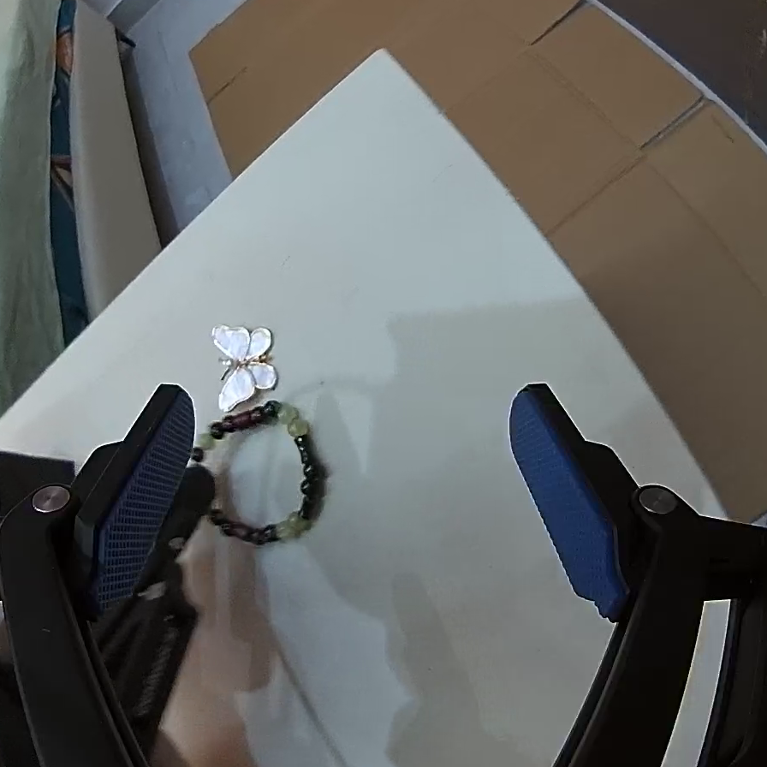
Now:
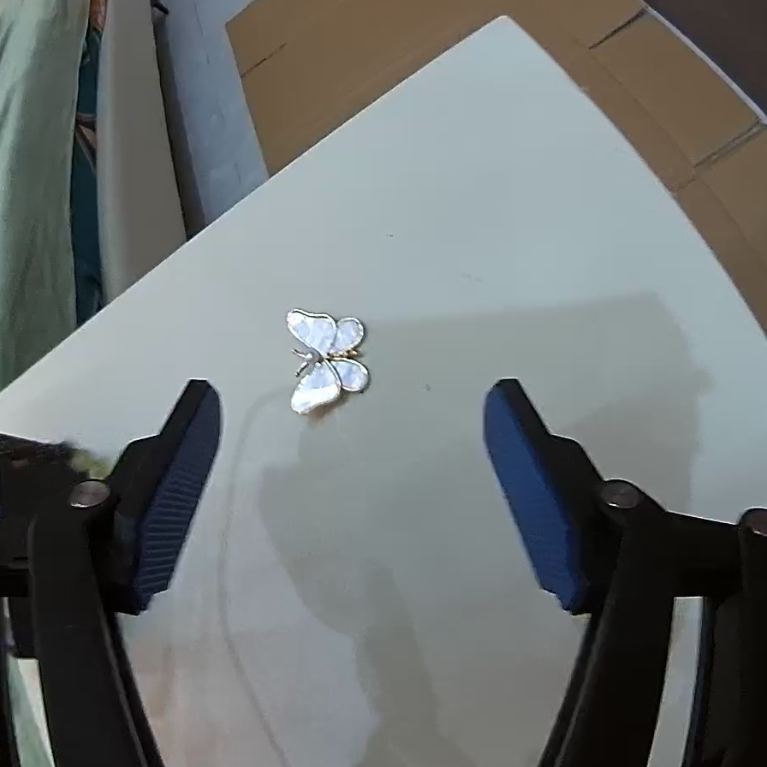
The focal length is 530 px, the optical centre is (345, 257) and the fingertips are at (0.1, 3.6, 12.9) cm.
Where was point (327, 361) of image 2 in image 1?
[244, 365]
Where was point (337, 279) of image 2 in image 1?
[260, 296]
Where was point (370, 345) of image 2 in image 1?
[276, 349]
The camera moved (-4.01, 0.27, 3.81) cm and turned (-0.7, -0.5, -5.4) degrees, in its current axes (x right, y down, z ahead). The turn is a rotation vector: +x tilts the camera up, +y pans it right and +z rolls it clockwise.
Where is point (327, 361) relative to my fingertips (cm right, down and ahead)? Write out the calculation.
Match in image 1: (244, 365)
Lens distortion: small
Corrected for the turn = (244, 365) rotated by (0.7, 0.5, 5.4) degrees = (240, 348)
Parallax in x = 240 - 327 = -87 px
Pixels from centre = 240 - 345 = -105 px
Depth = (focal length * move right - pixels from centre * move ahead) / parallax = (530 * (-4.01) - (-105) * 3.81) / (-87) = (-2125.3 - (-400.05)) / (-87) = -1725.25 / (-87) = 19.8 cm
Right of the camera = (x - centre x) * depth / focal length = (327 - 345) * 19.8 / 530 = -0.7 cm
Down from the camera = (y - centre y) * depth / focal length = (361 - 257) * 19.8 / 530 = 3.9 cm
From the fingertips = (right, down, depth) - fingertips = (-0.7, 3.9, 19.8) - (0.1, 3.6, 12.9) = (-0.8, 0.3, 6.9) cm
Would the fingertips close on that exact spot? no
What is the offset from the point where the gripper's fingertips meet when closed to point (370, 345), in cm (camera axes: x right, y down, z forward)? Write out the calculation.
Match in image 1: (276, 349)
Lens distortion: small
Corrected for the turn = (276, 349) rotated by (0.7, 0.5, 5.4) degrees = (273, 336)
Parallax in x = 273 - 370 = -97 px
Pixels from centre = 273 - 345 = -72 px
Depth = (focal length * move right - pixels from centre * move ahead) / parallax = (530 * (-4.01) - (-72) * 3.81) / (-97) = (-2125.3 - (-274.32)) / (-97) = -1850.98 / (-97) = 19.1 cm
Right of the camera = (x - centre x) * depth / focal length = (370 - 345) * 19.1 / 530 = 0.9 cm
Down from the camera = (y - centre y) * depth / focal length = (345 - 257) * 19.1 / 530 = 3.2 cm
From the fingertips = (right, down, depth) - fingertips = (0.9, 3.2, 19.1) - (0.1, 3.6, 12.9) = (0.8, -0.4, 6.2) cm
Would the fingertips close on that exact spot? no
